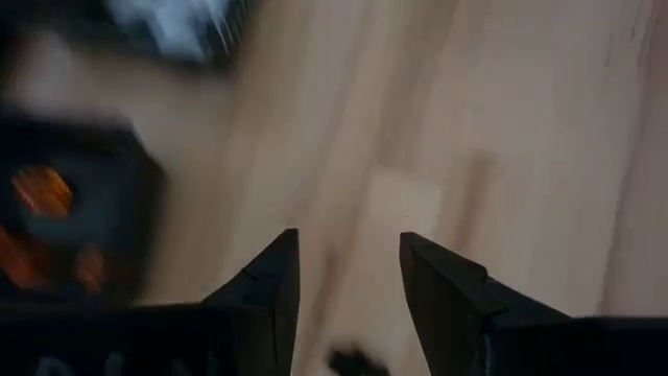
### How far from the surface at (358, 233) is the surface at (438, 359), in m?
Somewhere around 0.115 m.

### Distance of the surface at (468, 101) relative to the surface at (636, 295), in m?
They're about 0.137 m apart.

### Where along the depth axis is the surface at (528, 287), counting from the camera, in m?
0.182 m, roughly.

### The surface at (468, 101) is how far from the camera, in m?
Close to 0.198 m.

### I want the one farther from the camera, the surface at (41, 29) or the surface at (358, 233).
Looks like the surface at (41, 29).

